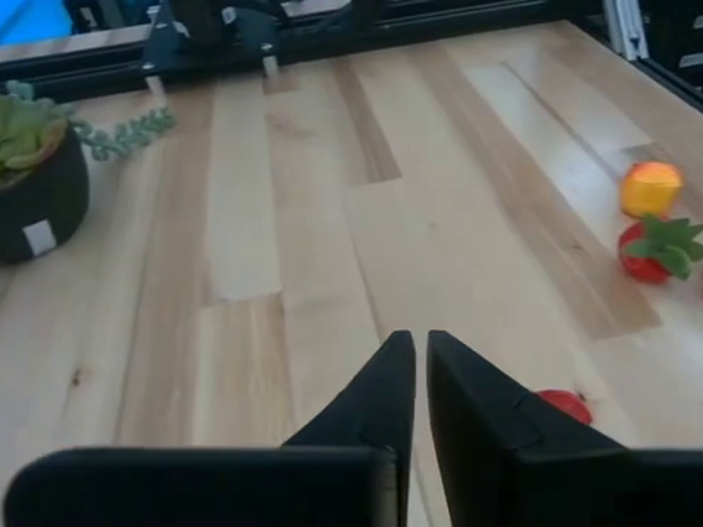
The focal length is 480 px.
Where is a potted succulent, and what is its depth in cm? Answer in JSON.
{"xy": [0, 180], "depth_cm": 24.8}
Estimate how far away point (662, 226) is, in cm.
22.1
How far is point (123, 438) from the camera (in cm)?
20.3
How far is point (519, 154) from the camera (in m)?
0.327
